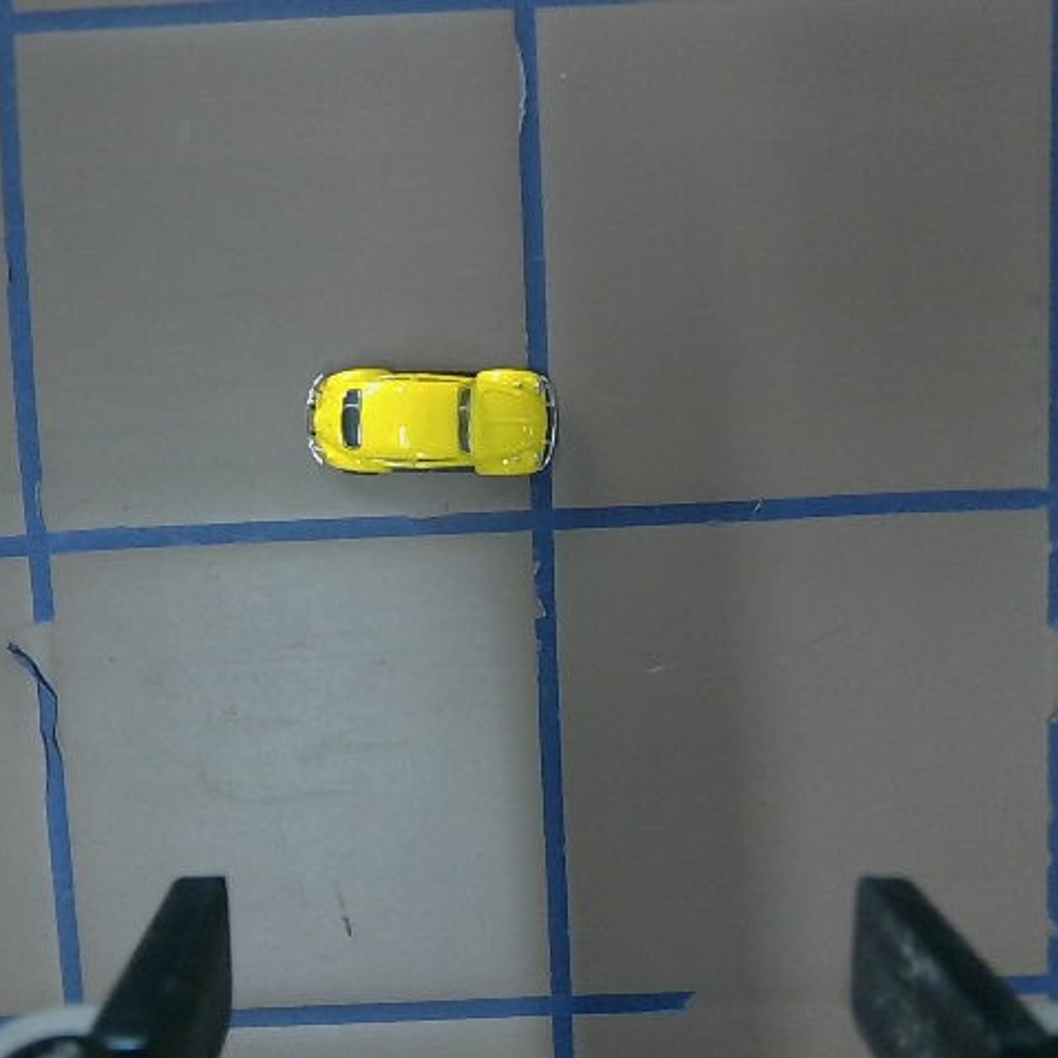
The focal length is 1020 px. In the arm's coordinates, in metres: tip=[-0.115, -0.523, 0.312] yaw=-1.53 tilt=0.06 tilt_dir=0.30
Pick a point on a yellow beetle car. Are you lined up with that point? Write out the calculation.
Yellow beetle car: at (376, 420)
Spot straight below the gripper: (497, 617)
Gap right in the picture: about -0.052 m
Gap up in the picture: about 0.092 m
Picture right, in the arm's axes = (cos(yaw), sin(yaw)) = (cos(-1.53), sin(-1.53)) = (0.041, -0.999)
Picture up, in the arm's axes = (-sin(yaw), cos(yaw)) = (0.999, 0.041)
Move = gap right * picture right + gap up * picture up = -0.052 * (0.041, -0.999) + 0.092 * (0.999, 0.041) = (0.090, 0.056) m
New position = tip + move = (-0.115, -0.523) + (0.090, 0.056) = (-0.025, -0.467) m
Length of the move = sqrt(0.090^2 + 0.056^2) = 0.106 m
Lined up (within 0.02 m)? 0.106 >= 0.02, so no
